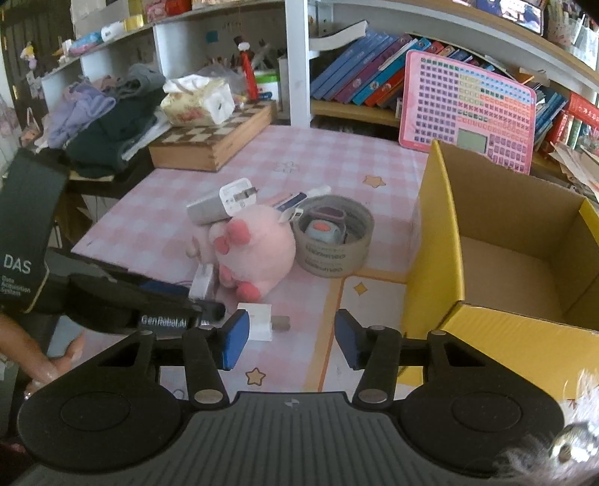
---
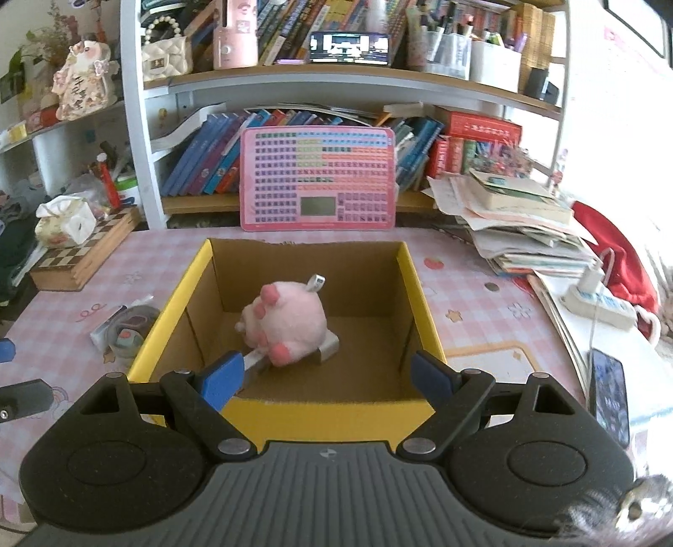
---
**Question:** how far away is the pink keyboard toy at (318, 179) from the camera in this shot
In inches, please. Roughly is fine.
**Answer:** 24 inches

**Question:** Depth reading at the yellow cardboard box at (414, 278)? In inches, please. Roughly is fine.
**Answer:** 12 inches

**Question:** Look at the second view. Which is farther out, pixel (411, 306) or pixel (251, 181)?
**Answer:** pixel (251, 181)

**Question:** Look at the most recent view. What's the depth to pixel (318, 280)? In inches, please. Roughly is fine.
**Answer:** 12 inches

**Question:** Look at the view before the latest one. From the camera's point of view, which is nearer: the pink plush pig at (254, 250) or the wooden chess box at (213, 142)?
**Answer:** the pink plush pig

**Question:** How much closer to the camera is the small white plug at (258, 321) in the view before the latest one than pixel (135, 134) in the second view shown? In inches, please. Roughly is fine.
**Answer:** 12 inches

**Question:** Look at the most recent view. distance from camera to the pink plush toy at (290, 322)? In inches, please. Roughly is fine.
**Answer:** 12 inches

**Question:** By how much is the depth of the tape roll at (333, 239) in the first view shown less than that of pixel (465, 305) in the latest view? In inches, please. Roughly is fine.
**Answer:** 7 inches

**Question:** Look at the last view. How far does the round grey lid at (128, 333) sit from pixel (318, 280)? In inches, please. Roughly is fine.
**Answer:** 10 inches

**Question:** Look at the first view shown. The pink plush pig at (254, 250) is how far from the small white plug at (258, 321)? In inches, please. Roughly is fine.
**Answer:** 2 inches

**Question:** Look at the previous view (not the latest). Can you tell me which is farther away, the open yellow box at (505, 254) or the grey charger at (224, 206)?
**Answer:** the open yellow box

